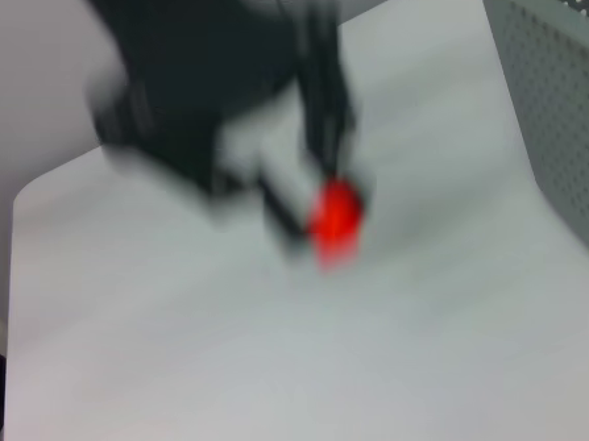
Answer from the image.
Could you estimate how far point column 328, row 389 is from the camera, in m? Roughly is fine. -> About 0.42 metres.
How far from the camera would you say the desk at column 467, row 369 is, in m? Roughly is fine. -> About 0.39 metres.
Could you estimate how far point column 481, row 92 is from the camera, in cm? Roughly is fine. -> About 56 centimetres.
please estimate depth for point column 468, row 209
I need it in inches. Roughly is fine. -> About 19 inches.
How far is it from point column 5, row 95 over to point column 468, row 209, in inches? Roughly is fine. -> About 18 inches.
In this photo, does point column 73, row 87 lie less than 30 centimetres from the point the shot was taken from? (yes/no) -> No.
